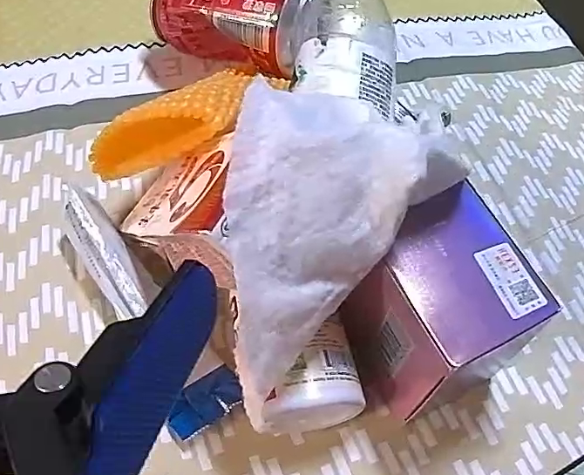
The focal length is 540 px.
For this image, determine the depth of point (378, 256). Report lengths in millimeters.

181 mm

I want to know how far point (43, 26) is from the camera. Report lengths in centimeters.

35.7 cm

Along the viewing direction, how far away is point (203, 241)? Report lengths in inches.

7.4 in

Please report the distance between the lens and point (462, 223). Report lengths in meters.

0.204 m

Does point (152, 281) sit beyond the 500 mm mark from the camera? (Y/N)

N

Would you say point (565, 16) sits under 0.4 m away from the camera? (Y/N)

N

